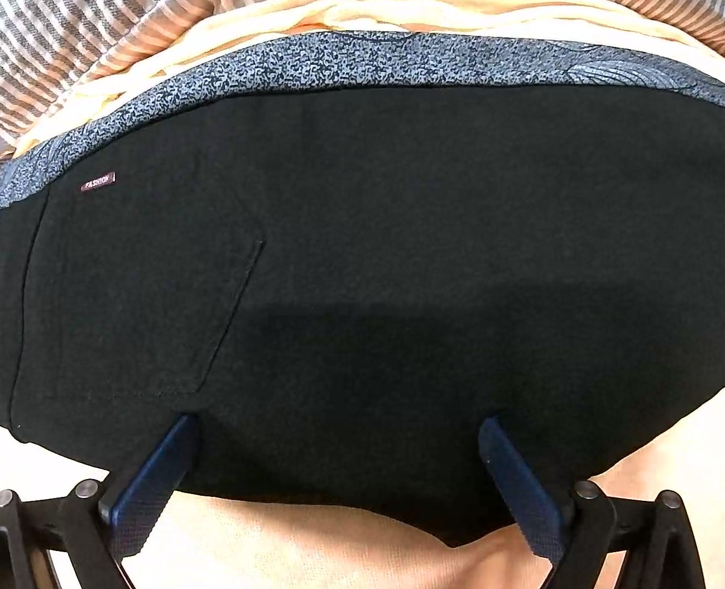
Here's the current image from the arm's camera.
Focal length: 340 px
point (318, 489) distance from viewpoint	9.9 cm
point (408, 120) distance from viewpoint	12.9 cm
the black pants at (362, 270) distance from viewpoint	11.2 cm
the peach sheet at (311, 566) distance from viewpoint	9.4 cm
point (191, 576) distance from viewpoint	9.3 cm
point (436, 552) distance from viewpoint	9.3 cm
